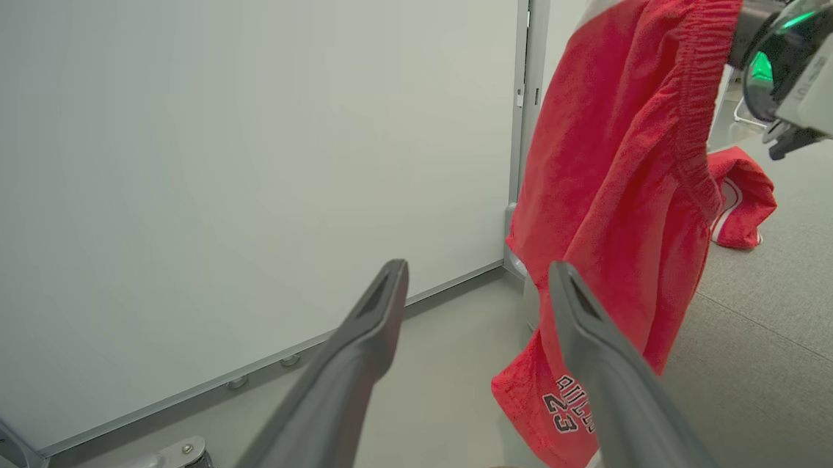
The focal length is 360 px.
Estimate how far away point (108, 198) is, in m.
0.436
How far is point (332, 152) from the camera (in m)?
0.583
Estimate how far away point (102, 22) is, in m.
0.366
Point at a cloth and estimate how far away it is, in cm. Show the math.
Location: (749, 204)
Edges: (741, 148), (744, 247)
Size in the image = sqrt((744 - 741)**2 + (247 - 148)**2) = 99 px
Actual size ~ 12.6 cm
Distance = focal length * actual size / size in the image = 360 * 12.6 / 99 = 45.8 cm
